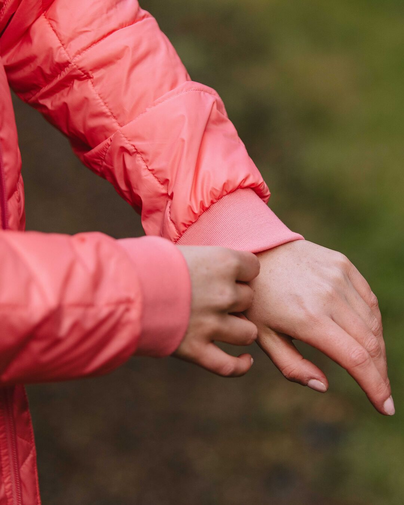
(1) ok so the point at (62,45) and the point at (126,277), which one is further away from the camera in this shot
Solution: The point at (62,45)
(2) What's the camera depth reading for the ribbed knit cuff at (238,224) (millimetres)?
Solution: 646 mm
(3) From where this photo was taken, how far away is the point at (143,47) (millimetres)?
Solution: 666 mm
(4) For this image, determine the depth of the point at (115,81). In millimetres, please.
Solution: 660 mm
